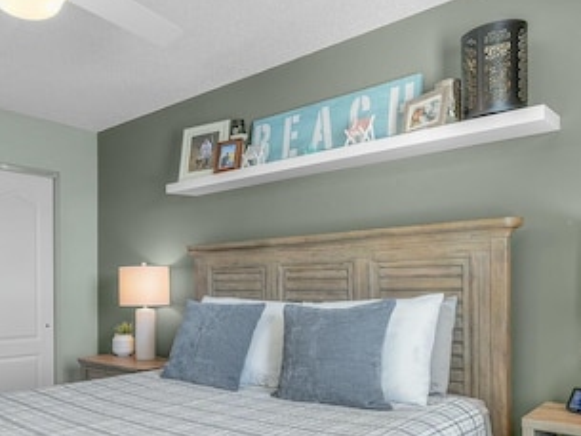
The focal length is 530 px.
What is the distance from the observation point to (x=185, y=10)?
2561 millimetres

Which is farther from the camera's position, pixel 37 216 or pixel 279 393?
pixel 37 216

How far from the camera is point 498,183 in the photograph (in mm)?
2633

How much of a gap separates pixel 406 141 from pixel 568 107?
0.60 metres

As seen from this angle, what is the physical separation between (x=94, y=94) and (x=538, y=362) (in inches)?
114

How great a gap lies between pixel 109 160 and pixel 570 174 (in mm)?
3056

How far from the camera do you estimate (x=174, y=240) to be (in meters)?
3.69

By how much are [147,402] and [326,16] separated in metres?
2.01

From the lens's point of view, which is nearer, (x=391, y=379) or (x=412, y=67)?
(x=391, y=379)

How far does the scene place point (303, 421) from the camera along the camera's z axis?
187 centimetres

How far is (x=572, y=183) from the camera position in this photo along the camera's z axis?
249cm

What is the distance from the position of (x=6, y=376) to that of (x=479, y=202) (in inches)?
125

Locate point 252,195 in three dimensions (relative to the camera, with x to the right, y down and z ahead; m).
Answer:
(-0.26, -0.14, 3.36)

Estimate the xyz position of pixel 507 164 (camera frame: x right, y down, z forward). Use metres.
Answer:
(0.89, -0.21, 2.62)

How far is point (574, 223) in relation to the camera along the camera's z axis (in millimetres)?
2452

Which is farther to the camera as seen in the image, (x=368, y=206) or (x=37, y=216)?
(x=37, y=216)

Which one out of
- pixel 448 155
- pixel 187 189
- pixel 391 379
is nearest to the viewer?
pixel 391 379

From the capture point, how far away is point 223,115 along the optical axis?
352 cm

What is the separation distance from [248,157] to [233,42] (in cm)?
65

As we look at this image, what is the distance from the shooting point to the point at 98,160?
13.9 feet

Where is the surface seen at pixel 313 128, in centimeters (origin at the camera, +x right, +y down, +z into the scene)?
(9, -48, 310)

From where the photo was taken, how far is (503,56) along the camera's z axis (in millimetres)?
2502

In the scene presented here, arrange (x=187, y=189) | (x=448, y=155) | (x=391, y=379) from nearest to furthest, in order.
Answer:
(x=391, y=379) → (x=448, y=155) → (x=187, y=189)
